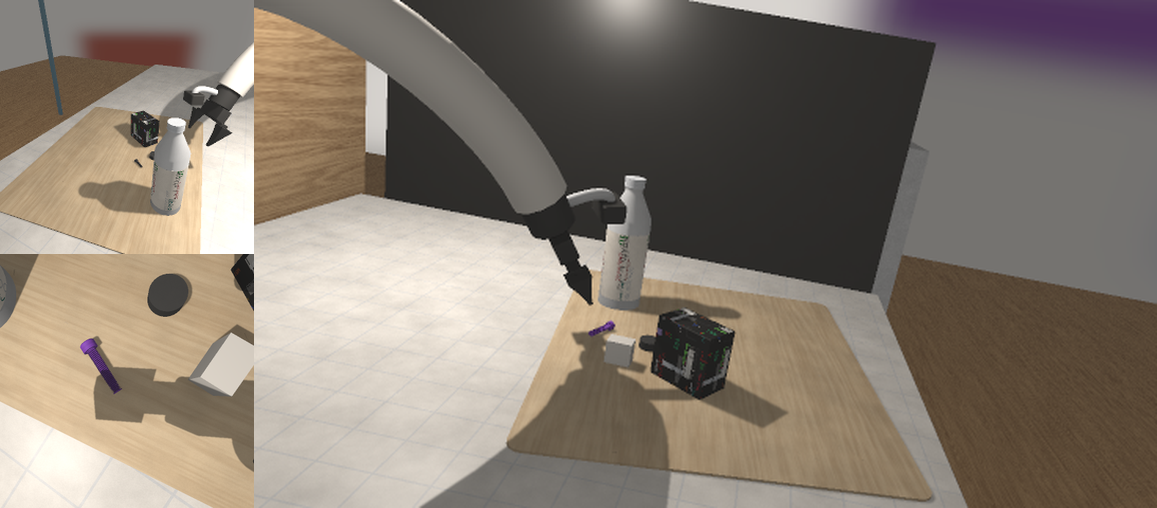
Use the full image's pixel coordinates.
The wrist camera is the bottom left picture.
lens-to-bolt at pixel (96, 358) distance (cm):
16.3
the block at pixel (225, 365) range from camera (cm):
14.1
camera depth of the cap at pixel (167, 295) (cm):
16.3
